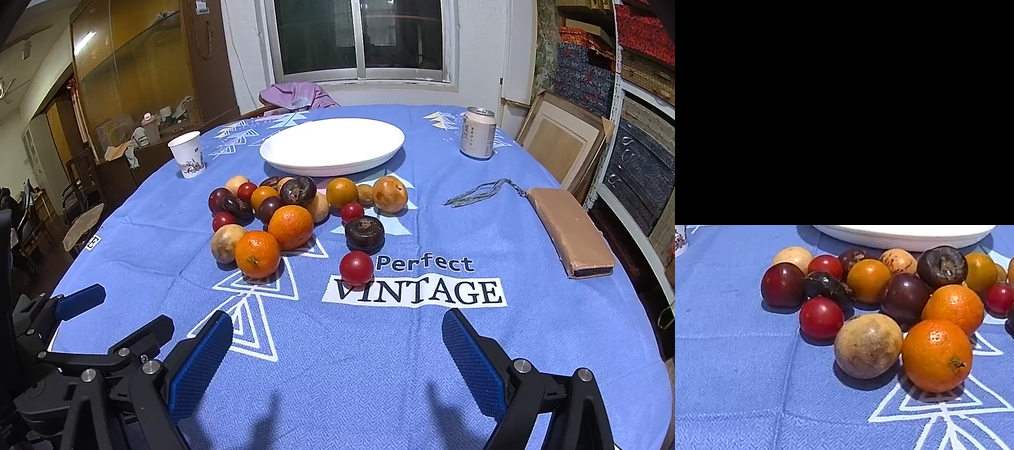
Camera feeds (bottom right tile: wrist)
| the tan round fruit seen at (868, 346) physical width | 42 millimetres |
